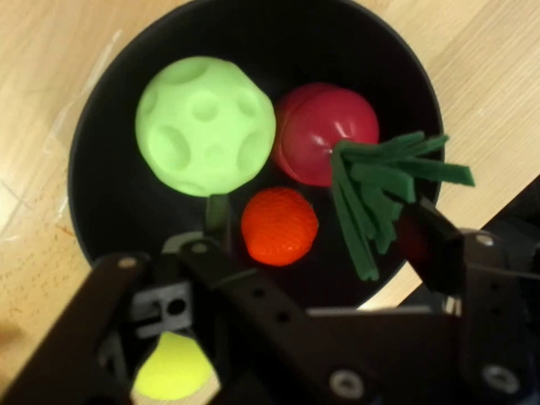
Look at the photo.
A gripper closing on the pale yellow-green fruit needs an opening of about 2.4 inches.
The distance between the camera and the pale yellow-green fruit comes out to 6.7 inches.
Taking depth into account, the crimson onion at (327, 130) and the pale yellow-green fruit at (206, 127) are 2.2 inches apart.
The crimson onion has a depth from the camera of 7.4 inches.
